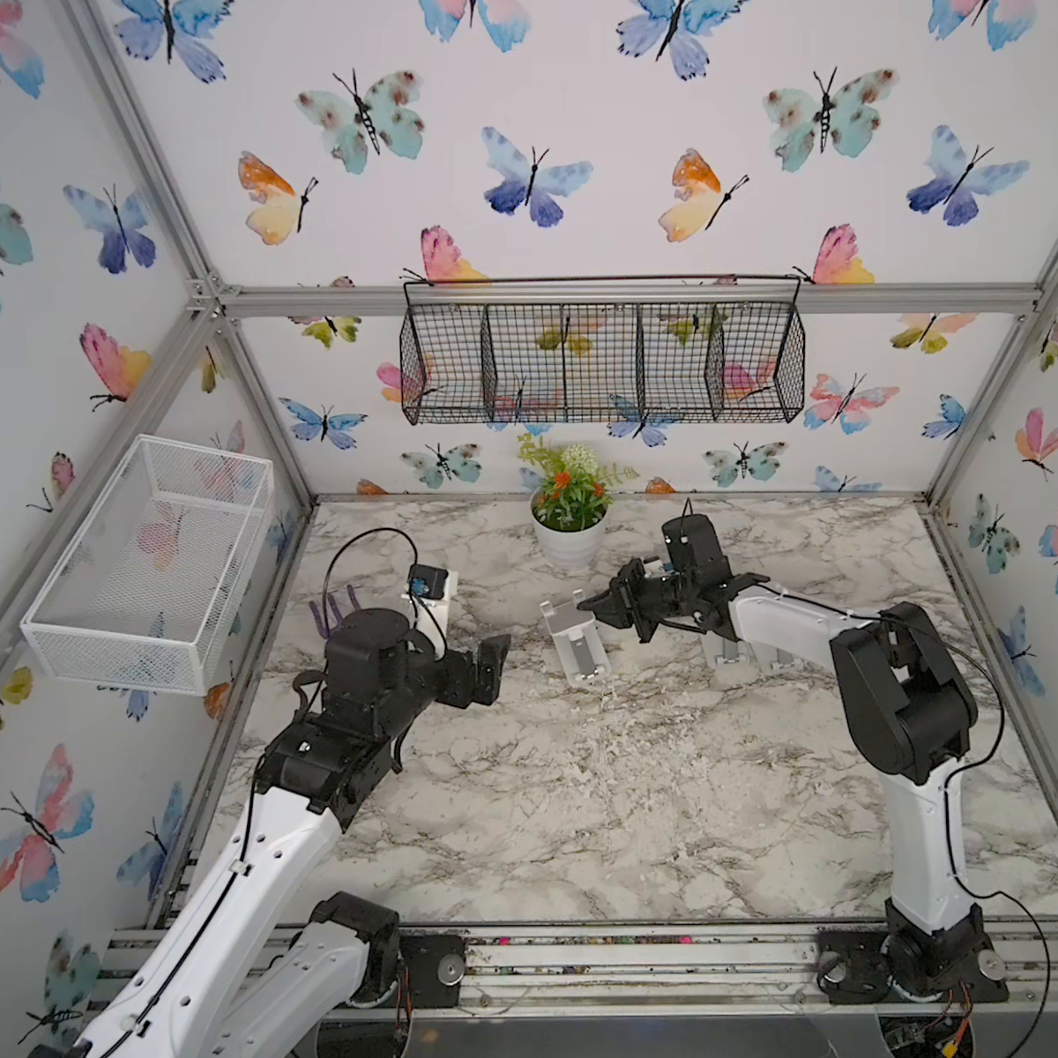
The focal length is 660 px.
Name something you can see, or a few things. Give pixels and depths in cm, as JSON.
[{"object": "white flower pot", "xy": [562, 550], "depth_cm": 108.2}, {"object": "green artificial plant", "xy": [575, 495], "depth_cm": 98.3}]
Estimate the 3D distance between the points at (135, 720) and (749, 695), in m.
0.823
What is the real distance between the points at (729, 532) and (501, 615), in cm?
43.2
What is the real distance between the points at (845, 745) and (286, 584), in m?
0.949
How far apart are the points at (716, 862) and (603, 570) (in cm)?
48.9
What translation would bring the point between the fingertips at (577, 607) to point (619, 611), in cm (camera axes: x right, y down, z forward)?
5.6, 0.0, -6.1
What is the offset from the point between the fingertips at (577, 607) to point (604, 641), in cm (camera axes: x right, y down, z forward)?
4.0, 6.0, 10.3
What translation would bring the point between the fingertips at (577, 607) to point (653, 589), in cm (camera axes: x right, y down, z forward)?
10.0, -2.9, -7.5
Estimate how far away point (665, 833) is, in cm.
85.7
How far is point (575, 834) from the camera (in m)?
0.857
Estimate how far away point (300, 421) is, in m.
1.138
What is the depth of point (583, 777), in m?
0.904
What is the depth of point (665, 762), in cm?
91.8
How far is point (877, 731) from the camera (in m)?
0.568
